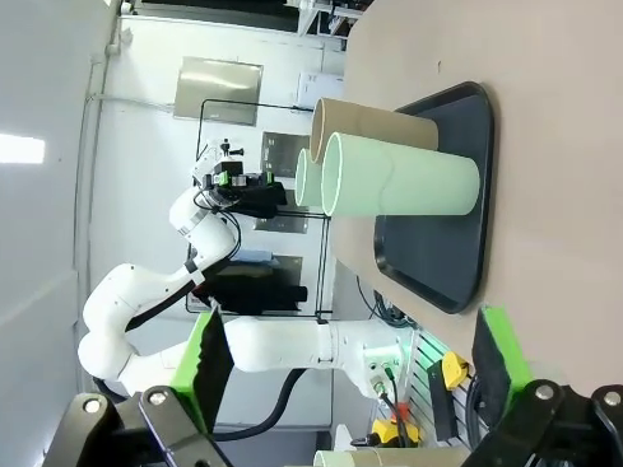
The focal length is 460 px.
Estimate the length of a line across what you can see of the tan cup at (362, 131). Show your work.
Real span ≈ 16.6 cm
Edge pixels: (312, 131), (437, 131)
Span in the image = 437 - 312 = 125 px
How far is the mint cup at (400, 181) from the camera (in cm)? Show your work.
Real span ≈ 7.1 cm
Edge pixels: (400, 145), (400, 214)
Span in the image = 214 - 145 = 69 px
Depth = focal length × real span / span in the image = 460 × 7.1 / 69 = 47.3 cm
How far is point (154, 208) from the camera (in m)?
4.017
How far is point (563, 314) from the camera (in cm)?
33.4
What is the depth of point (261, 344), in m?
0.873
